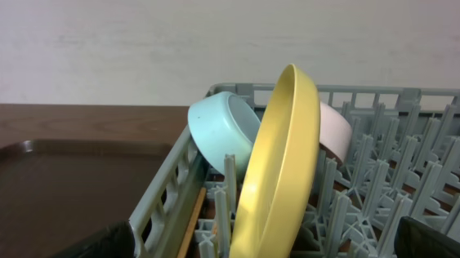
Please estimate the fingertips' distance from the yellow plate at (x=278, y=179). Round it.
2 in

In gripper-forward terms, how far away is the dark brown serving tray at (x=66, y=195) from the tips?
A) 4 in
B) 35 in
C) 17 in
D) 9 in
D

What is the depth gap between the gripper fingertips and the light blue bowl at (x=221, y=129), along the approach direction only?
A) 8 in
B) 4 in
A

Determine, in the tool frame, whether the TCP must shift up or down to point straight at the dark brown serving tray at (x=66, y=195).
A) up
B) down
B

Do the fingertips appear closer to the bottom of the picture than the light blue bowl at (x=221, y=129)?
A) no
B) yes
B

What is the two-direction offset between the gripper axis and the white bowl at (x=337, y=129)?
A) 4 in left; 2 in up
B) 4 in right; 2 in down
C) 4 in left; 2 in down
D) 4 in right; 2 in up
B

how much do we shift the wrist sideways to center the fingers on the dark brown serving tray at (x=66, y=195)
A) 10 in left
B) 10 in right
A

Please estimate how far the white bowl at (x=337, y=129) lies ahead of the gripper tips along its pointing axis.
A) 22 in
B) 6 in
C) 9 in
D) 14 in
C

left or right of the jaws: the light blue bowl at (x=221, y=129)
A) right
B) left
B

